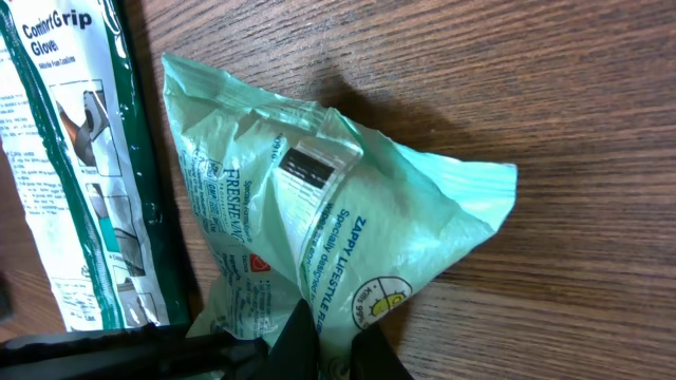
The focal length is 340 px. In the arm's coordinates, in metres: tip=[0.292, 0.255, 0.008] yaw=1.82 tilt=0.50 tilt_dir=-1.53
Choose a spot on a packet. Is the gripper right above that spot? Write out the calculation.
Packet: pixel (357, 211)
Going straight down, the gripper lands at: (365, 276)
Offset right in the image ~ 0.011 m (measured parallel to the ground, though from here the point appears left of the landing spot)
Offset up in the image ~ 0.036 m
Image right, in the arm's axes = (cos(yaw), sin(yaw)) = (cos(1.82), sin(1.82)) = (-0.247, 0.969)
Image up, in the arm's axes = (-sin(yaw), cos(yaw)) = (-0.969, -0.247)
Move = offset right * image right + offset up * image up = 0.011 * (-0.247, 0.969) + 0.036 * (-0.969, -0.247) = (-0.038, 0.002) m
New position = tip + move = (0.292, 0.255) + (-0.038, 0.002) = (0.254, 0.257) m
Length of the move = sqrt((-0.038)**2 + 0.002**2) = 0.038 m
Lined up (within 0.02 m)? 0.038 >= 0.02, so no
